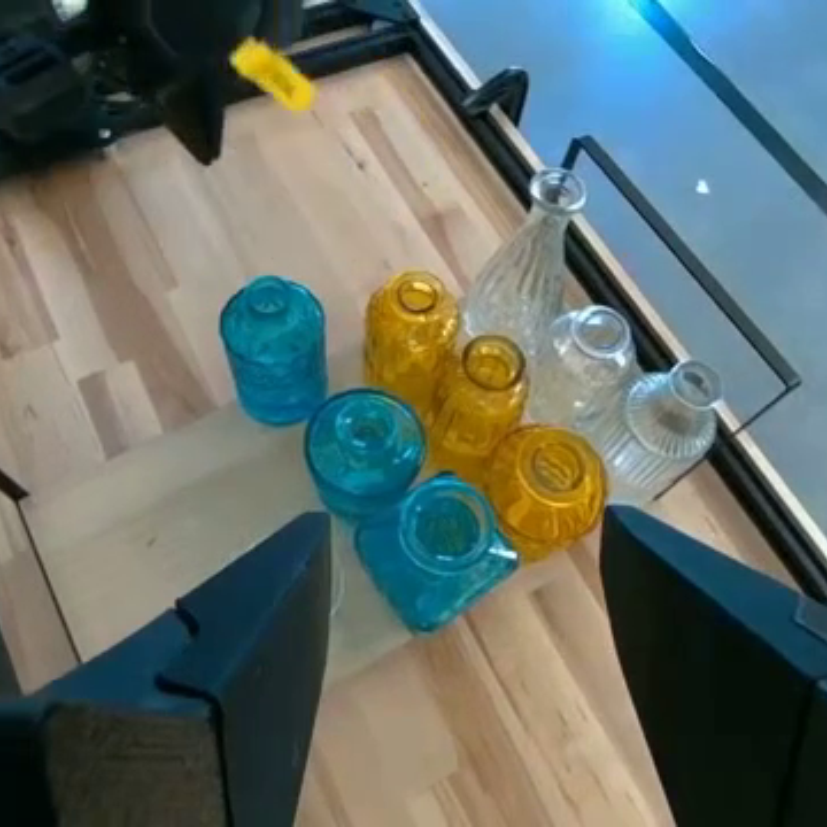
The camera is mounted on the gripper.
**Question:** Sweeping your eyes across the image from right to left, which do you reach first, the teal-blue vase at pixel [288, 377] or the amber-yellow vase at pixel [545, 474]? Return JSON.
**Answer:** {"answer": "the amber-yellow vase"}

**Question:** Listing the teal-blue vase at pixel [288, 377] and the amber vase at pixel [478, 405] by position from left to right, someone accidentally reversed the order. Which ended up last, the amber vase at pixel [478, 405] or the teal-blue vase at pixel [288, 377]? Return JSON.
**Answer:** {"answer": "the teal-blue vase"}

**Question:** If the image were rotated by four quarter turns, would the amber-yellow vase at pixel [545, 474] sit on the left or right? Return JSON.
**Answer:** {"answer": "right"}

